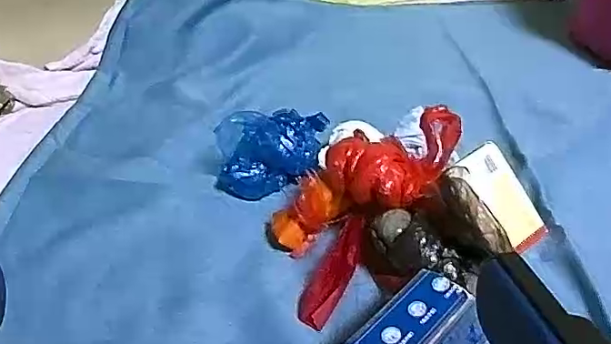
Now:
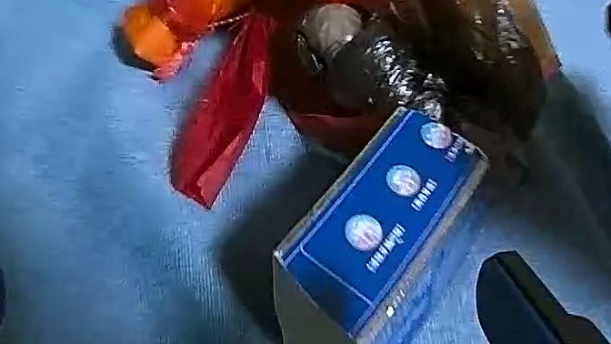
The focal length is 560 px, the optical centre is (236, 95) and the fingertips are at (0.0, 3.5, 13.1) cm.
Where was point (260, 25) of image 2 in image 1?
[355, 222]
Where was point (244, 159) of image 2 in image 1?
[341, 302]
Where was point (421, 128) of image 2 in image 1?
[432, 281]
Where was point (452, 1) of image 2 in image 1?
[454, 206]
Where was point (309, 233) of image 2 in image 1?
[362, 335]
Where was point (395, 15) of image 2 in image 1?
[432, 212]
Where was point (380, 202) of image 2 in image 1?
[402, 320]
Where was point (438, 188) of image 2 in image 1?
[437, 312]
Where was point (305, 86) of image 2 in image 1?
[379, 259]
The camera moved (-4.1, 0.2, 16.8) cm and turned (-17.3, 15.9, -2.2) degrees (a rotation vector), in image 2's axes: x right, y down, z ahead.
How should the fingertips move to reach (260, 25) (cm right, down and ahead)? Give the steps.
Match in image 1: (355, 222)
Lens distortion: too large to triangulate
Depth ≈ 26.7 cm
Right of the camera = (x − centre x) × depth / focal length = (260 − 236) × 26.7 / 560 = 1.1 cm
Down from the camera = (y − centre y) × depth / focal length = (25 − 95) × 26.7 / 560 = -3.3 cm
Offset = (right, down, depth) − fingertips = (1.1, -3.3, 26.7) − (0.0, 3.5, 13.1) = (1.1, -6.8, 13.6) cm
Would the fingertips close on that exact spot? no
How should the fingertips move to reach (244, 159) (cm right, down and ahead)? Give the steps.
Match in image 1: (341, 302)
Lens distortion: too large to triangulate
Depth ≈ 24.2 cm
Right of the camera = (x − centre x) × depth / focal length = (244 − 236) × 24.2 / 560 = 0.3 cm
Down from the camera = (y − centre y) × depth / focal length = (159 − 95) × 24.2 / 560 = 2.8 cm
Offset = (right, down, depth) − fingertips = (0.3, 2.8, 24.2) − (0.0, 3.5, 13.1) = (0.3, -0.7, 11.1) cm
Would the fingertips close on that exact spot? no
